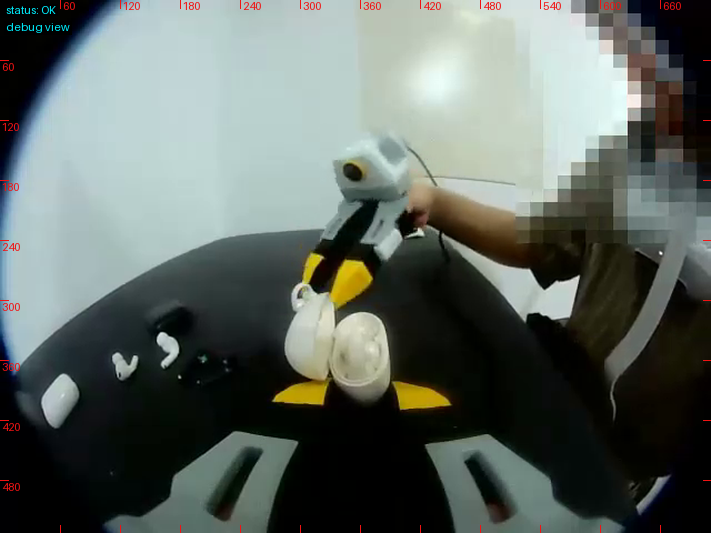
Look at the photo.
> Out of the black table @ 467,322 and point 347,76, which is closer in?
the black table @ 467,322
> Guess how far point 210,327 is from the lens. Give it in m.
0.186 metres
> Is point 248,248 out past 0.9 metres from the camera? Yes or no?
no
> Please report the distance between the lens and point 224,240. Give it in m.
0.666 metres
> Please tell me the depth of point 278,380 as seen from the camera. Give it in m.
0.129 metres
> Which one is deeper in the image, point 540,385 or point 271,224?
point 271,224
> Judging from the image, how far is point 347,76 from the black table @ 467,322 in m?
0.709 metres
